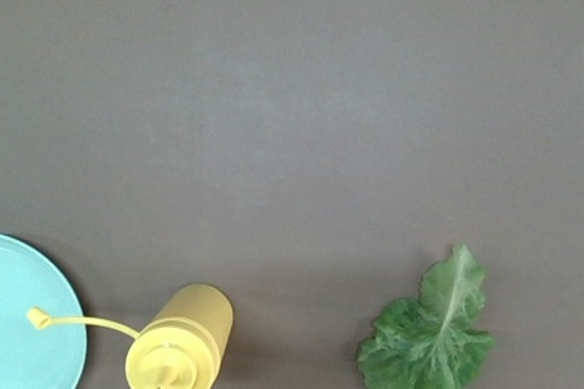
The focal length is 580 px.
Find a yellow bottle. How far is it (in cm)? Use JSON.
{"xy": [175, 358], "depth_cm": 39.1}
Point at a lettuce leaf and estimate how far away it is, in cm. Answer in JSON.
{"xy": [422, 353], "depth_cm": 54.3}
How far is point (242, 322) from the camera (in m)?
0.56
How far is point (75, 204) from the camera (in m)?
0.54
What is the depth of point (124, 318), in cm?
55.7
